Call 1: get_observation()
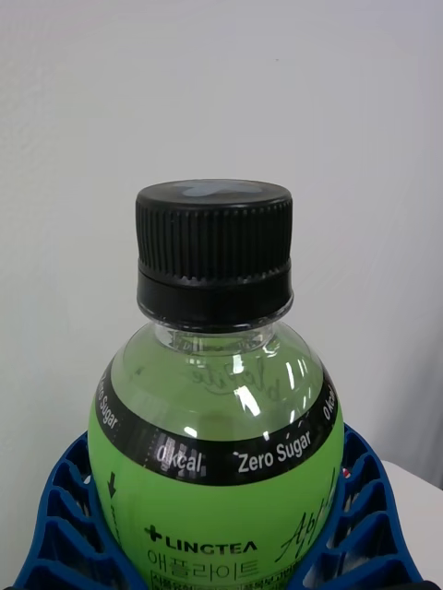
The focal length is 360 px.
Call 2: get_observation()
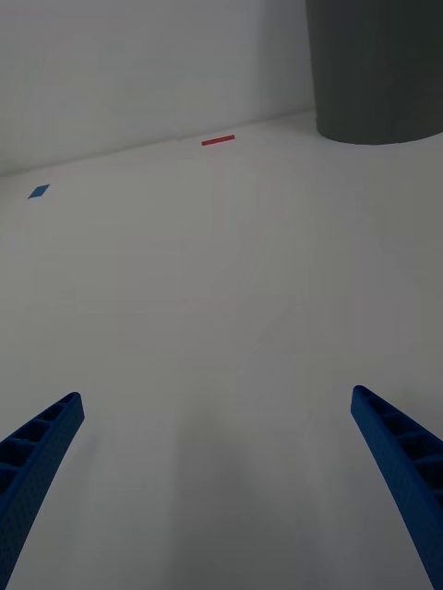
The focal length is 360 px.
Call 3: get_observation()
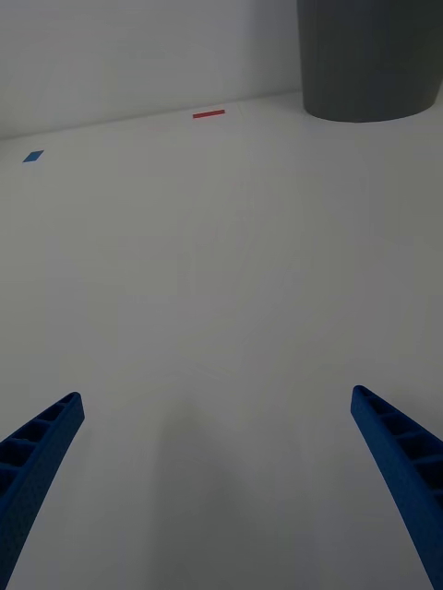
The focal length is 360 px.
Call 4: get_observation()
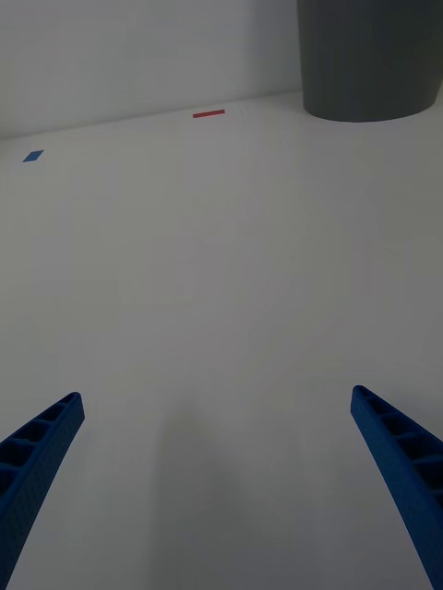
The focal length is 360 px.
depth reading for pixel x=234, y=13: 47.2 cm
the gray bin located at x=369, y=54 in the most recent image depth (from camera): 36.4 cm
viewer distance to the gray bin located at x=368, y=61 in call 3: 36.8 cm
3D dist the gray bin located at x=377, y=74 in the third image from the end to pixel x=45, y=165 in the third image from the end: 46.2 cm
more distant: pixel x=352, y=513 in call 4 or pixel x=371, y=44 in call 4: pixel x=371, y=44 in call 4
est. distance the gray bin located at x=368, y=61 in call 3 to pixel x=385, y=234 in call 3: 23.2 cm
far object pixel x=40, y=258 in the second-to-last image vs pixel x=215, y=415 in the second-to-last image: pixel x=40, y=258 in the second-to-last image
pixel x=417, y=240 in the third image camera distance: 24.4 cm
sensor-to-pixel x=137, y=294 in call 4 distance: 24.4 cm
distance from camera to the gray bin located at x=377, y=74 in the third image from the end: 34.5 cm
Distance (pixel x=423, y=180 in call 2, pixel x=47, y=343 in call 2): 32.9 cm
